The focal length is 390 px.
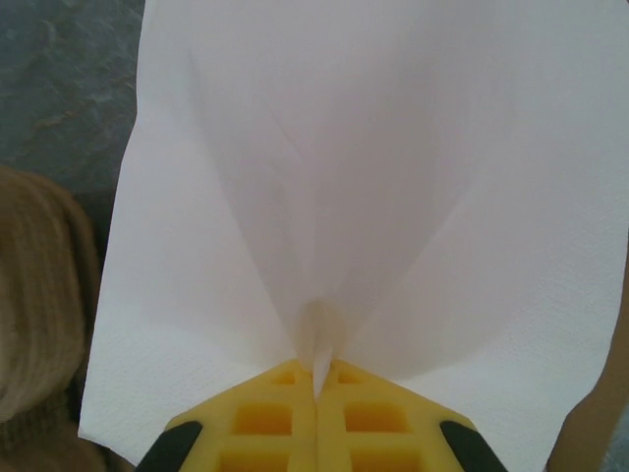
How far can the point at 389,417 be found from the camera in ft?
0.231

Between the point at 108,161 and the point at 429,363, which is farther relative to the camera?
the point at 108,161

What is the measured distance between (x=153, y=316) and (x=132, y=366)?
16 millimetres

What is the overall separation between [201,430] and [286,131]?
0.081 metres

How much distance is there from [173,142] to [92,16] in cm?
15.9

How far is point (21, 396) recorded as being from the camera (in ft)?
0.446

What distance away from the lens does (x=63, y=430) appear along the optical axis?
15.4cm

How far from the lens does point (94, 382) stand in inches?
4.46

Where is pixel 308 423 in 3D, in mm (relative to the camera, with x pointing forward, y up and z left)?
(63, -31, 2)

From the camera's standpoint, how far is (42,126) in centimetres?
21.9

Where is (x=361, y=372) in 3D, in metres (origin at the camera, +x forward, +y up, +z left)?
(0.082, -0.030, -0.009)

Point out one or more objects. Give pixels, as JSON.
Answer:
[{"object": "white napkin", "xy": [324, 177]}]

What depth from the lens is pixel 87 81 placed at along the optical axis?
0.709ft

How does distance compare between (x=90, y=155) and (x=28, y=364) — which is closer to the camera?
(x=28, y=364)

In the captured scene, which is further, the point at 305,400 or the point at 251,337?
the point at 251,337

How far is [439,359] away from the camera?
0.375 feet

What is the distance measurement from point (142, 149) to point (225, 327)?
0.060m

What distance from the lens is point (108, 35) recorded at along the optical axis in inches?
8.44
